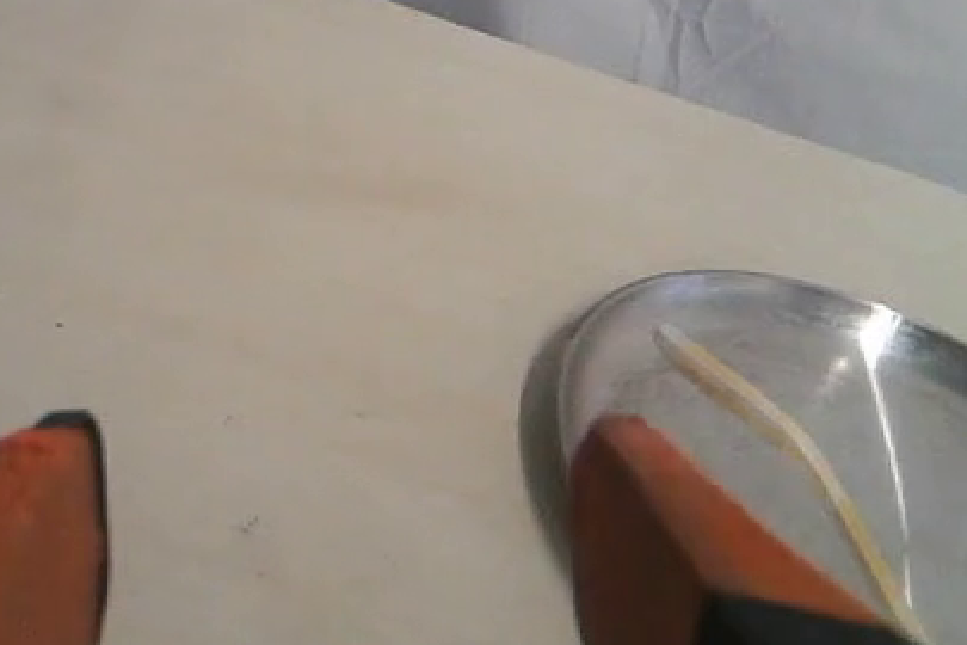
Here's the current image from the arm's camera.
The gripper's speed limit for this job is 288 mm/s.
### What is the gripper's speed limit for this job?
288 mm/s.

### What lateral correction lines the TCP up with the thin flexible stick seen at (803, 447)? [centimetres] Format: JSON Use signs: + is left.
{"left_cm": -17}

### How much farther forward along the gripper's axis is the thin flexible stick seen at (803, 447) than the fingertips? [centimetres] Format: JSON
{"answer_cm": 27}

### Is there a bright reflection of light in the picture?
Yes, light reflects brightly off a shiny surface.

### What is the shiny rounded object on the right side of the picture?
A metal plate or tray.

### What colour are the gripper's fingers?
The gripper's fingers are mostly orange.

